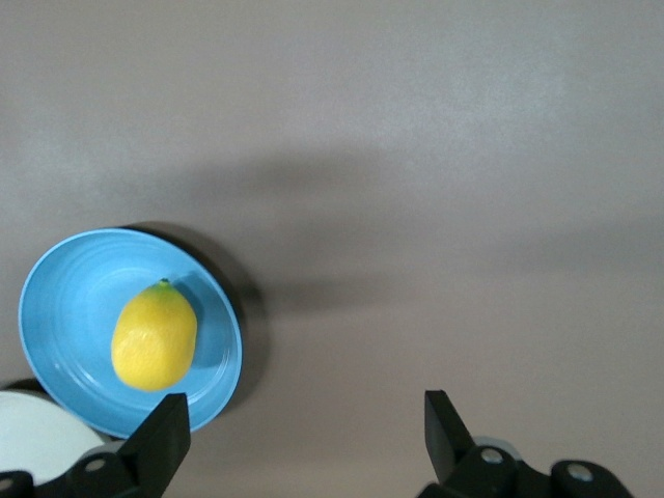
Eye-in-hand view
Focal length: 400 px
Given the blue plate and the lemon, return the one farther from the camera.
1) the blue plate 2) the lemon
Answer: 1
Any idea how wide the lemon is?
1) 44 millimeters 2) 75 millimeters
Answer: 2
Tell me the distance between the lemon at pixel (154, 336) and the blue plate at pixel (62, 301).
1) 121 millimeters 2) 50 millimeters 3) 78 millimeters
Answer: 1
